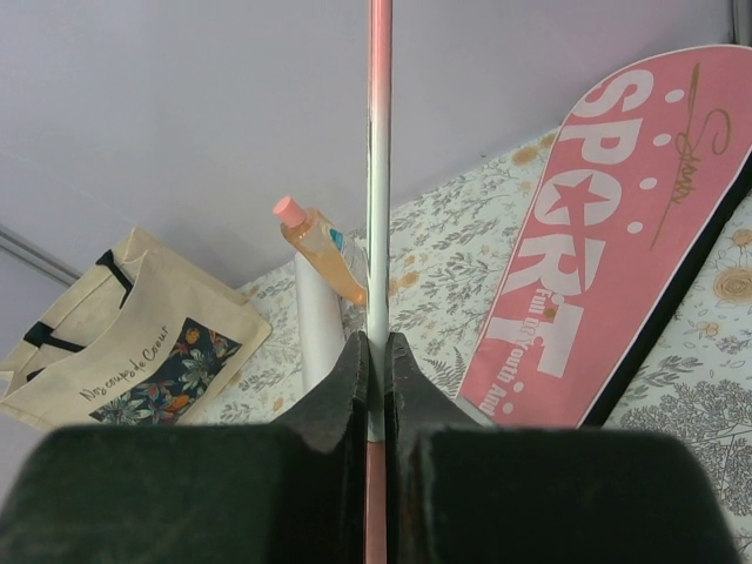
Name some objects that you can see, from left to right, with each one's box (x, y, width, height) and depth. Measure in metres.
beige tote bag: [0, 249, 269, 181]; 0.698 m
beige tote bag: [0, 228, 249, 168]; 0.778 m
orange plastic bottle: [274, 196, 94, 110]; 0.645 m
white cylinder: [294, 253, 51, 139]; 0.635 m
pink racket cover: [459, 45, 293, 382]; 0.519 m

